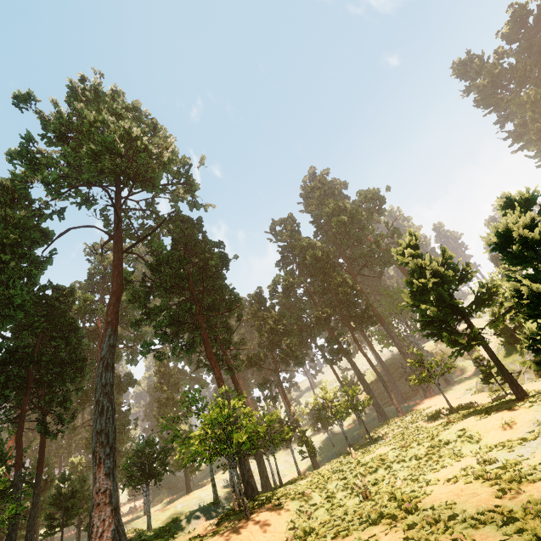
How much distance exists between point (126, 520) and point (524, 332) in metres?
62.3

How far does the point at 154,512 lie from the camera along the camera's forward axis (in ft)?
104

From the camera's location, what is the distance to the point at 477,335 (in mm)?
14462

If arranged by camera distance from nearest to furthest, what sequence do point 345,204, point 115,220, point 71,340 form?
point 71,340 < point 115,220 < point 345,204

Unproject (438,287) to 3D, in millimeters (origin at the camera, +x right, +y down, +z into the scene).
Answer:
(10586, 1058, 17052)

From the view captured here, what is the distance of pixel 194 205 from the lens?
3488 cm

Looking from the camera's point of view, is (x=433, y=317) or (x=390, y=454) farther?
(x=433, y=317)

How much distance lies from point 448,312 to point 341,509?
1161 cm

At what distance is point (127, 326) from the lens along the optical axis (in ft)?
144

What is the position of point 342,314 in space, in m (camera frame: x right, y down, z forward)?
(10.47, 6.36, 39.24)

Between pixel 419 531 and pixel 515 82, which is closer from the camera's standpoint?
pixel 419 531

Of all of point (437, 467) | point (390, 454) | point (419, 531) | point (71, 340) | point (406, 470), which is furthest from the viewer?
point (71, 340)

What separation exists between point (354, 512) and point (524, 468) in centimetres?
603

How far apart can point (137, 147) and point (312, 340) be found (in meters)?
35.6

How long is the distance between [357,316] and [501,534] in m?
33.0

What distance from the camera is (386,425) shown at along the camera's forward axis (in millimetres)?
31065

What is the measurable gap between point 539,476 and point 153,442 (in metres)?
29.5

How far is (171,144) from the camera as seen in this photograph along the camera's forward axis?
29515 millimetres

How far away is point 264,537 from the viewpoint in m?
10.9

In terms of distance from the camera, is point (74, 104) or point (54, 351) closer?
point (54, 351)

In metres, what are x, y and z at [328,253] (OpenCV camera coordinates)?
(9.48, -2.80, 44.34)

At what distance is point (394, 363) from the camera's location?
54973 mm

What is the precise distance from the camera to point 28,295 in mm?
28072
